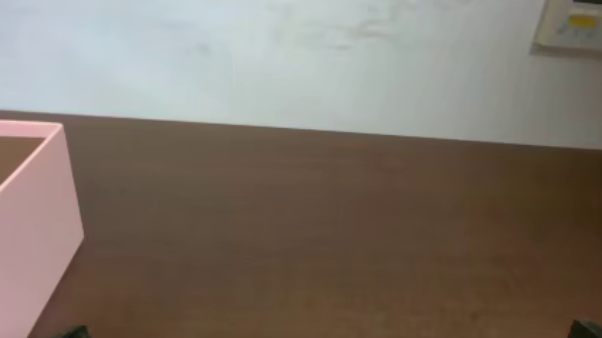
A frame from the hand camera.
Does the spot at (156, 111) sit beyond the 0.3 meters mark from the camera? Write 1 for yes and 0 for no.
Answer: 1
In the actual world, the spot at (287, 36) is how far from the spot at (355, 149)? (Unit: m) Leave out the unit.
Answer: 0.165
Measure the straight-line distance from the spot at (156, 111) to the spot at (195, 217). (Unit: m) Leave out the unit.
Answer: 0.247
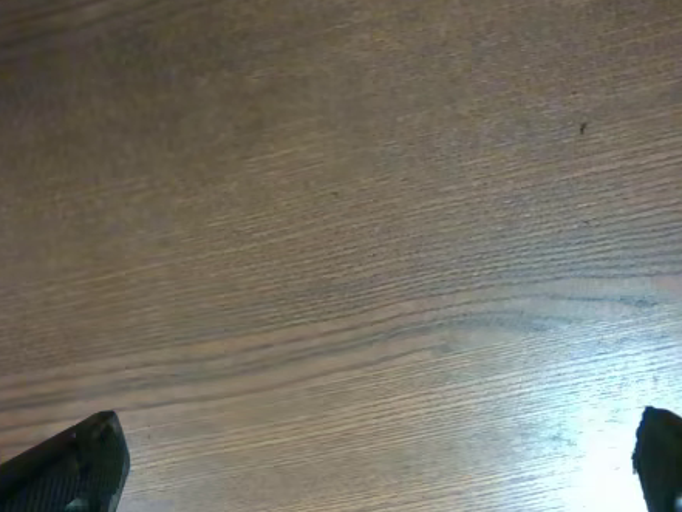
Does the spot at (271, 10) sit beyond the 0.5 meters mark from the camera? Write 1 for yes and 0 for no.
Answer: 0
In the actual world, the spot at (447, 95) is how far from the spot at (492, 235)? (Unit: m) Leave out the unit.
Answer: 0.064
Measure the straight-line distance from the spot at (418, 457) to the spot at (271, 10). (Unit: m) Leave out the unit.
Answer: 0.212
